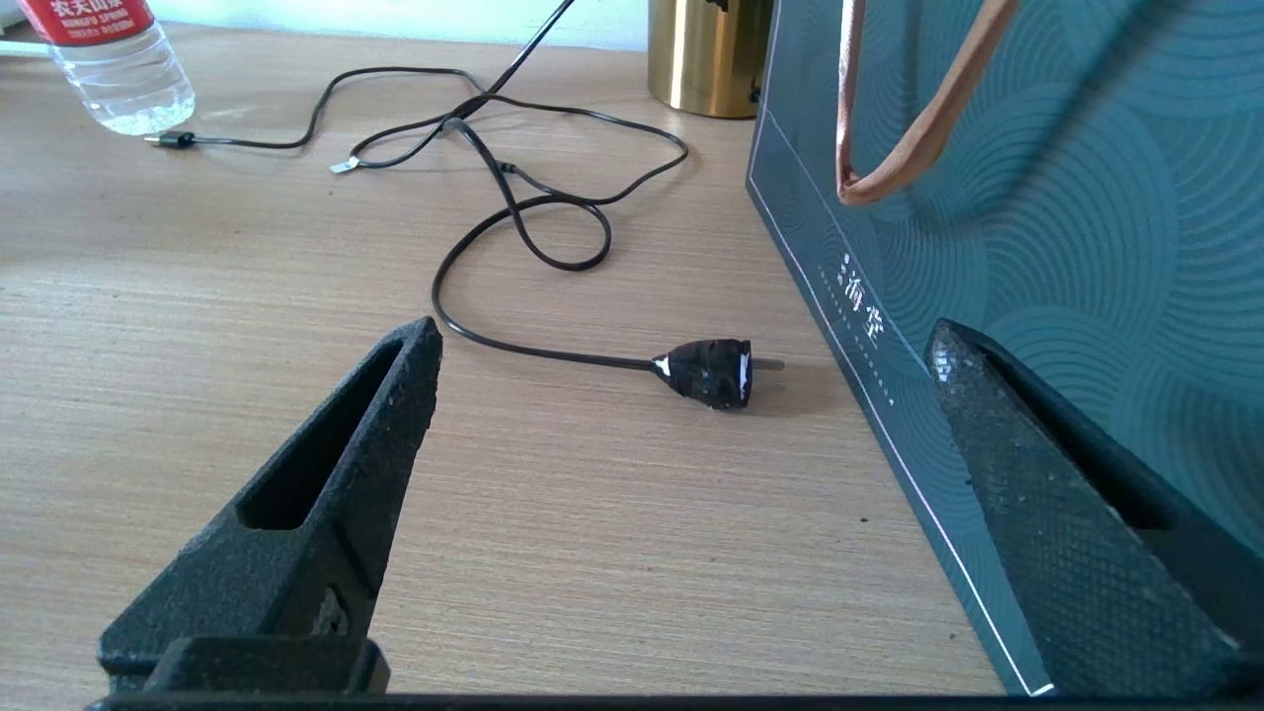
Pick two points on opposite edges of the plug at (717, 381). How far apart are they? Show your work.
Actual size ≈ 3.1 cm
Opposite edges: (717, 340), (717, 409)
Size in pixels = 409 - 340 = 69 px
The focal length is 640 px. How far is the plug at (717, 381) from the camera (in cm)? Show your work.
Depth = focal length · actual size / size in pixels = 640 · 3.1 / 69 = 28.8 cm
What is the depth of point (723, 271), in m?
0.354
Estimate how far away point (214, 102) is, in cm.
50.3
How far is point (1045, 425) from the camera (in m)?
0.089
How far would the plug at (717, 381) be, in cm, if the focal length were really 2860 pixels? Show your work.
Depth = focal length · actual size / size in pixels = 2860 · 3.1 / 69 = 128.5 cm
